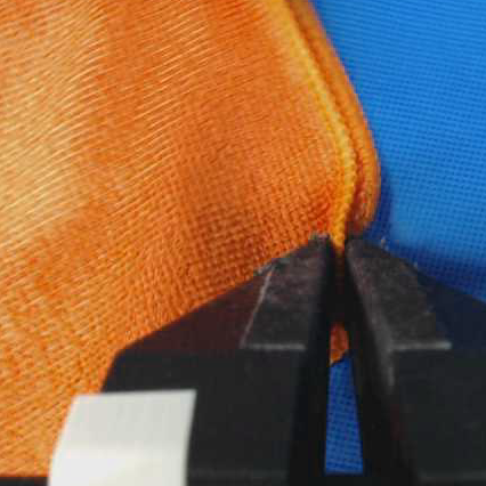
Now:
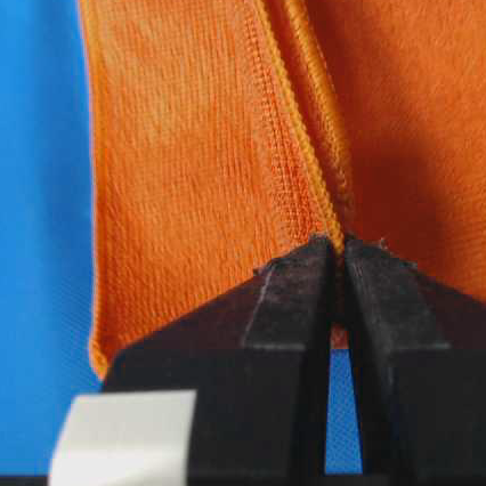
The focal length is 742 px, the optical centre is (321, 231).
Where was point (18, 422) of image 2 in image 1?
out of view
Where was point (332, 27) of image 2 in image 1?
out of view
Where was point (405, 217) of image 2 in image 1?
out of view
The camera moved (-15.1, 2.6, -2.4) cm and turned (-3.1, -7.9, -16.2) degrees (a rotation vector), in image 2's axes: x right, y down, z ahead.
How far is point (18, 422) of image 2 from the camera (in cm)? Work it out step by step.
Same point in image 1: out of view, so can't triangulate
Depth by eye ≈ 21.1 cm
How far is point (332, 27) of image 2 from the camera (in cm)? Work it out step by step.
Same point in image 1: out of view, so can't triangulate
Depth by eye ≈ 20.3 cm
